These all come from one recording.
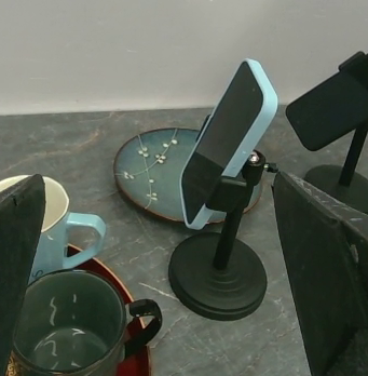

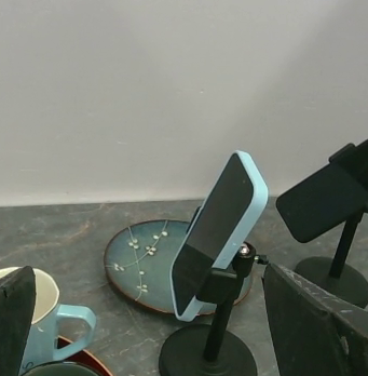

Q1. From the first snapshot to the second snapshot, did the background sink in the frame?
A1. yes

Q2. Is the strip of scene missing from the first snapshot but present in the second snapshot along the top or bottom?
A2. top

